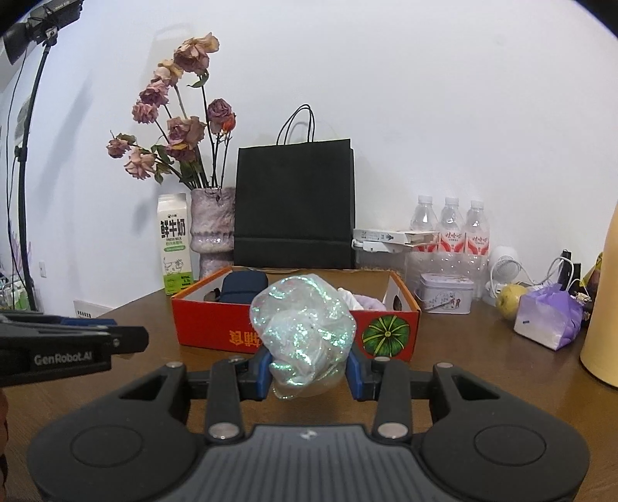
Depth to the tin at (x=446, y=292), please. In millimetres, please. 502 mm
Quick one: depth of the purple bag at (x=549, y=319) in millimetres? 334 mm
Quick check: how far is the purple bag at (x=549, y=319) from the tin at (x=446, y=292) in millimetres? 210 mm
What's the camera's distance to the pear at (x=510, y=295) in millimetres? 436 mm
